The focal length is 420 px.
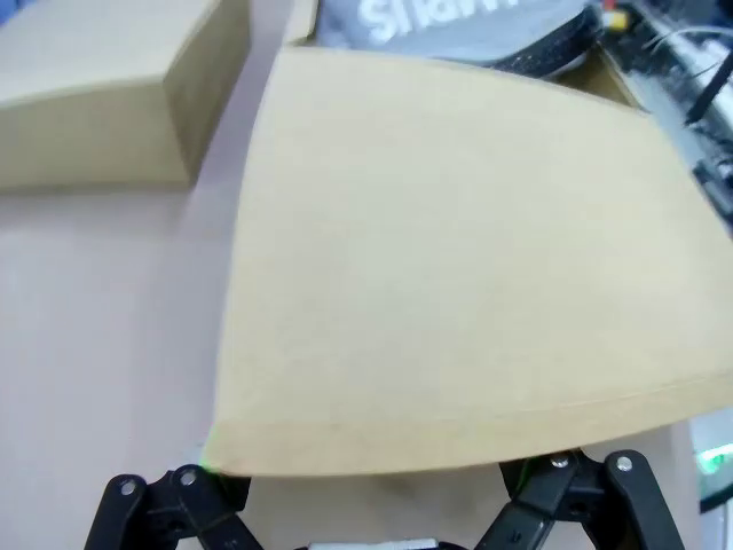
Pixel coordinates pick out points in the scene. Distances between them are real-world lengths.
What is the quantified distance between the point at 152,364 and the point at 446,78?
8.51 inches

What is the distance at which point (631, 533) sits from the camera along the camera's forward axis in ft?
0.210

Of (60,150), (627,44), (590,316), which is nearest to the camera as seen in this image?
(590,316)

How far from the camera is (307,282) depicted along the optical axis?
0.131 metres

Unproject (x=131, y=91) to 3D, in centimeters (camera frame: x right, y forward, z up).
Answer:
(-12.3, 17.7, 9.9)

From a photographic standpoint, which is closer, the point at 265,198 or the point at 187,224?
the point at 265,198

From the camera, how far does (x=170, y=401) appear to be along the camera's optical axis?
0.190 meters

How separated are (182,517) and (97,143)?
22.2cm

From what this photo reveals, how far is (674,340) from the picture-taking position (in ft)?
0.430

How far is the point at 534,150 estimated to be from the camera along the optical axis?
0.176 metres

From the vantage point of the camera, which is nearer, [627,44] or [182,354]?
[182,354]

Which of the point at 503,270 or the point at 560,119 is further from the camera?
the point at 560,119

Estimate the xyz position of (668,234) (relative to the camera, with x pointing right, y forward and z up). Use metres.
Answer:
(0.144, 0.160, 0.022)

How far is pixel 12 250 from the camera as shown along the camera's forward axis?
0.213m

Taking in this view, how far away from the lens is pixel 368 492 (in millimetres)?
183

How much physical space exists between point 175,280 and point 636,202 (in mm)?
247

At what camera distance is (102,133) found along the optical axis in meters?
0.200

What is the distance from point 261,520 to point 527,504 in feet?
0.466

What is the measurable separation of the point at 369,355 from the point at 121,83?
0.185 metres

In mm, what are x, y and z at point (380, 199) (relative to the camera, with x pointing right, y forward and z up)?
(5, 151, 30)

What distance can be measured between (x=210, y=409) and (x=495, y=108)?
208 mm

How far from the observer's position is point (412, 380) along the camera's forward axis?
4.60 inches

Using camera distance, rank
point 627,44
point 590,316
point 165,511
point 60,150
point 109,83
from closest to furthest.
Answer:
point 165,511, point 590,316, point 109,83, point 60,150, point 627,44
